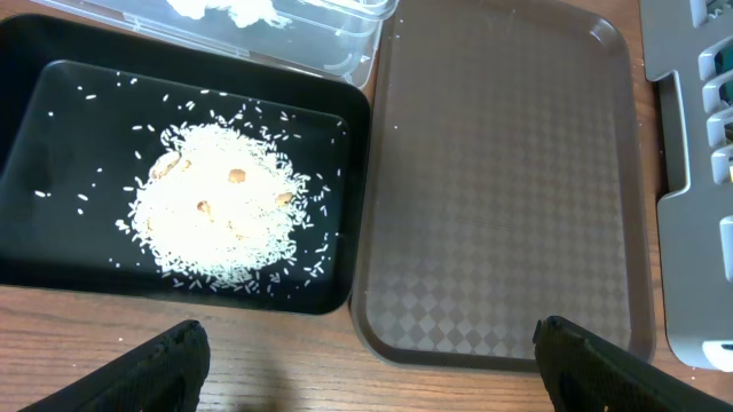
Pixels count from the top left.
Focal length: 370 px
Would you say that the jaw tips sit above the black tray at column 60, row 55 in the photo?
no

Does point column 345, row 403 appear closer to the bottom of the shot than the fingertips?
yes

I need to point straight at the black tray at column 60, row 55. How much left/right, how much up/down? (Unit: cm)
left: 24.4 cm; up: 5.2 cm

